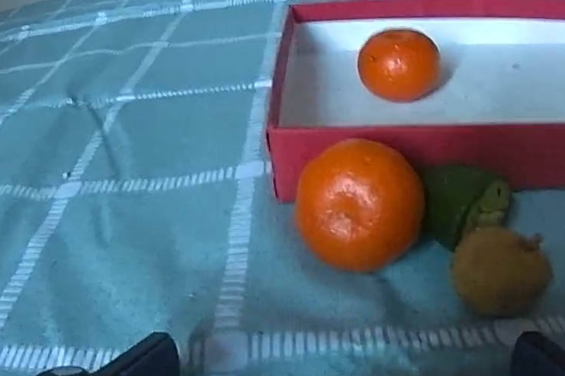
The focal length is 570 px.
Does a 7 centimeters opening suffice to grasp the orange at (360, 199) across its width? Reply YES or NO.
YES.
